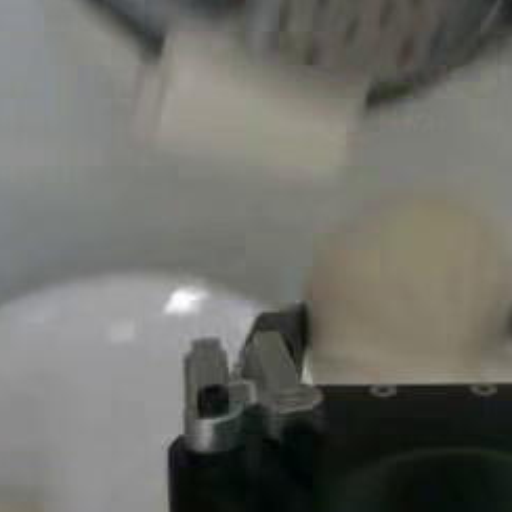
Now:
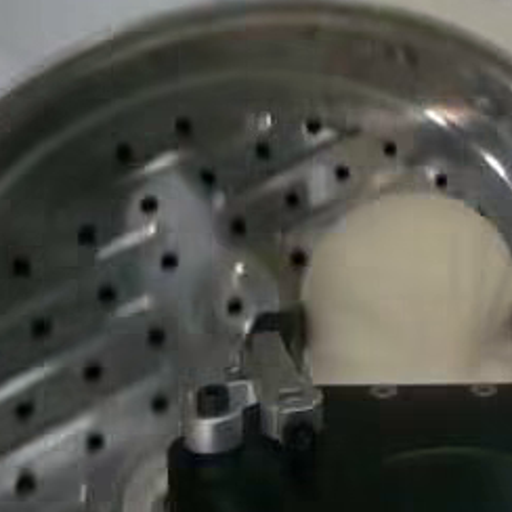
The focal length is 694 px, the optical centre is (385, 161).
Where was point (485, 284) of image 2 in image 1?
moved
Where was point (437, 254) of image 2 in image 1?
moved
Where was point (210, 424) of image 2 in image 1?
on the gripper
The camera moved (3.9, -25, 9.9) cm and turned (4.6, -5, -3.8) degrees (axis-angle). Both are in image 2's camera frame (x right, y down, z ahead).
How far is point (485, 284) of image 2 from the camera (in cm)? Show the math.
In image 1: it moved, so can't triangulate
Depth ≈ 23.6 cm
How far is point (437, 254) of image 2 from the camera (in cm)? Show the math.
In image 1: it moved, so can't triangulate
Depth ≈ 23.5 cm
